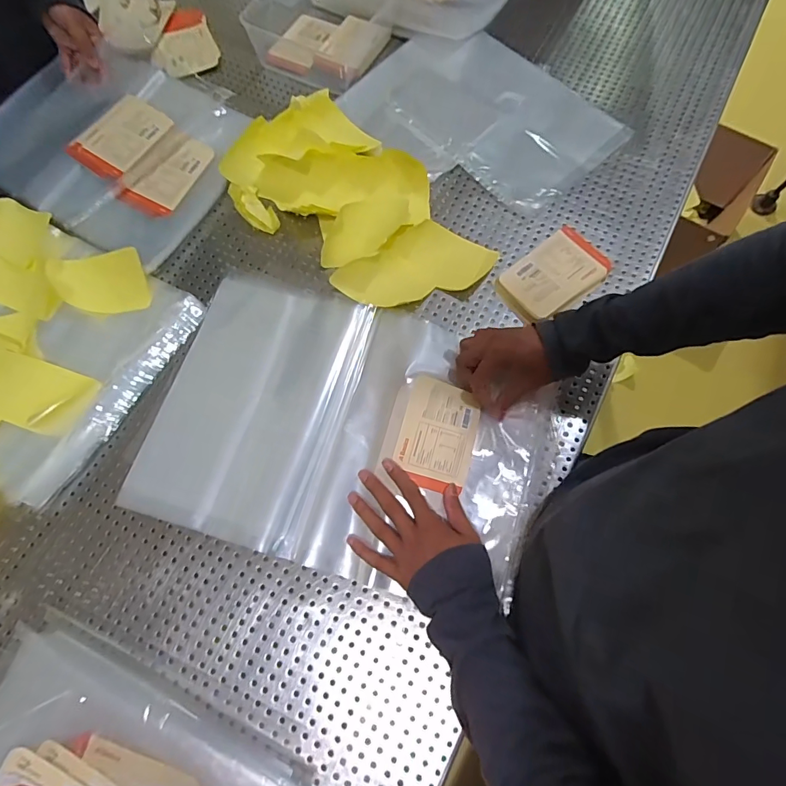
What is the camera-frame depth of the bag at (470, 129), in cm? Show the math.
Edge pixels: (389, 55), (578, 183)
Actual span parallel to the image plane ≈ 35.6 cm
Span in the image = √((578 - 389)² + (183 - 55)²) = 228 px
Focal length ≈ 430 px
Depth = focal length × actual span / span in the image = 430 × 35.6 / 228 = 67.1 cm
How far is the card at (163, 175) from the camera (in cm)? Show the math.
Edge pixels: (193, 138), (138, 209)
Actual span parallel to the image plane ≈ 13.5 cm
Span in the image = √((193 - 138)² + (209 - 138)²) = 90 px
Depth = focal length × actual span / span in the image = 430 × 13.5 / 90 = 64.5 cm
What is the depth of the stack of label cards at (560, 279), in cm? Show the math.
Edge pixels: (512, 308), (594, 246)
Actual span parallel to the image plane ≈ 13.8 cm
Span in the image = √((594 - 512)² + (308 - 246)²) = 103 px
Depth = focal length × actual span / span in the image = 430 × 13.8 / 103 = 57.6 cm
